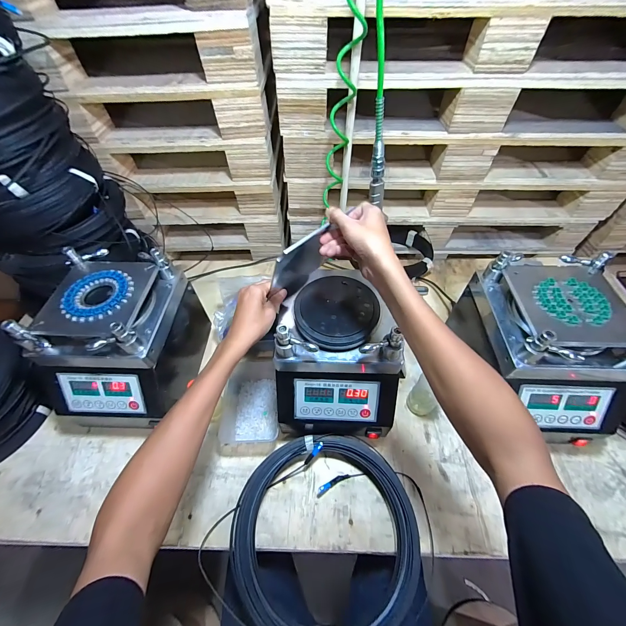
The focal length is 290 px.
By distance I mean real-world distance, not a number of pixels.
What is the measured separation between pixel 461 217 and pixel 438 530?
2.831 ft

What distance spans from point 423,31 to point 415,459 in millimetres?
1189

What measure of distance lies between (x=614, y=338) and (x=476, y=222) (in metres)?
0.588

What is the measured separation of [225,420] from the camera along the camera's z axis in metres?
0.639

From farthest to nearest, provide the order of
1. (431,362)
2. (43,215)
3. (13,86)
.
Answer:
(43,215) → (13,86) → (431,362)

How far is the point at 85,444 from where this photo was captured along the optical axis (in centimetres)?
62.1

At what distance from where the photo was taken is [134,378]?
52.9 cm

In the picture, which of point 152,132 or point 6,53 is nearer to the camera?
point 6,53

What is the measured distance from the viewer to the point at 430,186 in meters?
0.861

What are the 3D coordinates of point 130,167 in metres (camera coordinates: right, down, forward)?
(-0.573, -0.456, 0.900)

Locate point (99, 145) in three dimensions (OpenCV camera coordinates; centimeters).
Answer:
(-58.7, -46.1, 78.7)

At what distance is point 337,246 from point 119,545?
1.406 ft

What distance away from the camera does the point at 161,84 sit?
709mm

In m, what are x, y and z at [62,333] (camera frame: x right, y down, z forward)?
(-0.447, 0.036, 0.511)

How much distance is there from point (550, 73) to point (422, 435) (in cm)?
86.1

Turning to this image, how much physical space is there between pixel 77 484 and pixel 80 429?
0.379 ft

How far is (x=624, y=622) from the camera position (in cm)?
18.6

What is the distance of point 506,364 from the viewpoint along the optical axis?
48.9cm

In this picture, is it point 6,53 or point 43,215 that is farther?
point 43,215

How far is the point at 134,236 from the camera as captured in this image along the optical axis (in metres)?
0.832

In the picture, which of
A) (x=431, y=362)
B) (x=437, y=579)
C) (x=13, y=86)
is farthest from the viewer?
(x=437, y=579)

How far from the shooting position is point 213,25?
60.2 cm

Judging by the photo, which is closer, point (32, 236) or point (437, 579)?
point (32, 236)
